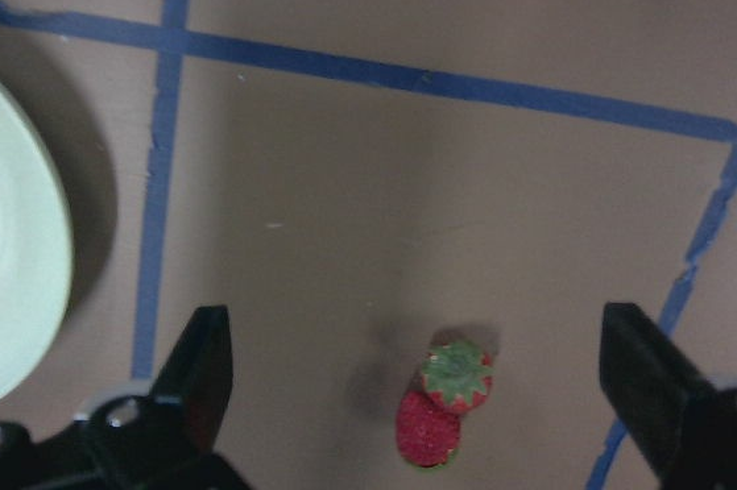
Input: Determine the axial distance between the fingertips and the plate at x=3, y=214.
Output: Looks like 9.2 centimeters.
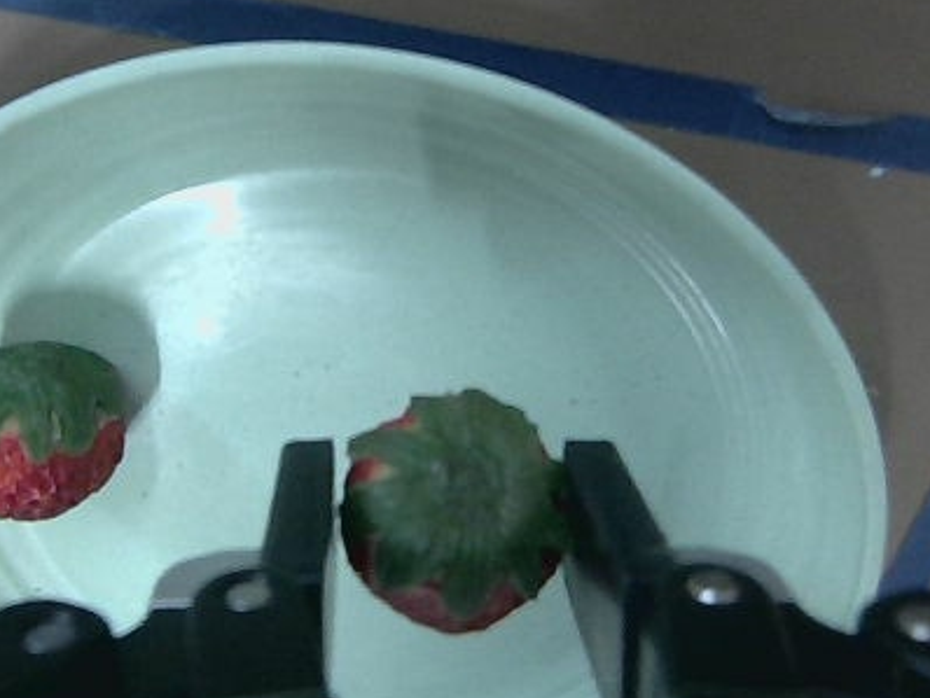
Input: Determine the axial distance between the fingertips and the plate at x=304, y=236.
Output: Looks like 3.8 centimeters.
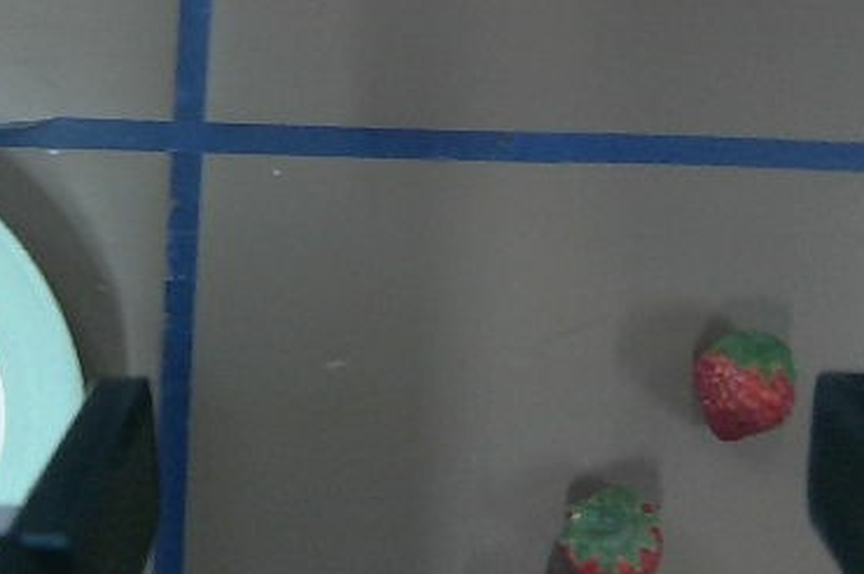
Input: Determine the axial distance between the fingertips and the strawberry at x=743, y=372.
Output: Looks like 17.8 centimeters.
